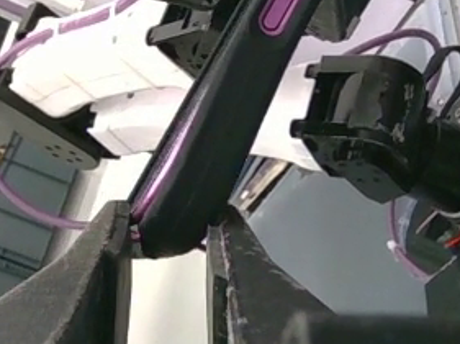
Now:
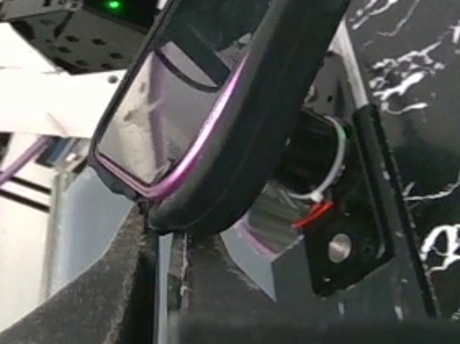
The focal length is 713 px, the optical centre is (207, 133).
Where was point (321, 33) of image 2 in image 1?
moved
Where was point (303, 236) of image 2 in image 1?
[456, 256]
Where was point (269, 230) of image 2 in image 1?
[426, 253]
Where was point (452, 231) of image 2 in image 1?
out of view
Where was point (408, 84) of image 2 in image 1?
out of view
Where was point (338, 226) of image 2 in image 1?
out of view
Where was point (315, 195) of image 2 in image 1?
out of view
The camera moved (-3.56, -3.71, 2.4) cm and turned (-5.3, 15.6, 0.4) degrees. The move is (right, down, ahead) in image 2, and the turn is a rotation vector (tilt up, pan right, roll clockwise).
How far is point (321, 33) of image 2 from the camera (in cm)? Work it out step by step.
Same point in image 1: it moved, so can't triangulate
Depth ≈ 11.1 cm
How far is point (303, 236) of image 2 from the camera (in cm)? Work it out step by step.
Same point in image 1: (456, 256)
Lens distortion: small
With the camera's turn undone = (456, 256) rotated by (5.3, -15.6, -0.4) degrees = (251, 183)
Disparity in y = 183 − 236 = -53 px
Pixels from centre = 183 − 133 = 50 px
Depth = (focal length × move down − pixels from centre × move ahead) / disparity = (713 × (-3.71) − 50 × 2.4) / (-53) = (-2645.23 − 120) / (-53) = -2765.23 / (-53) = 52.2 cm
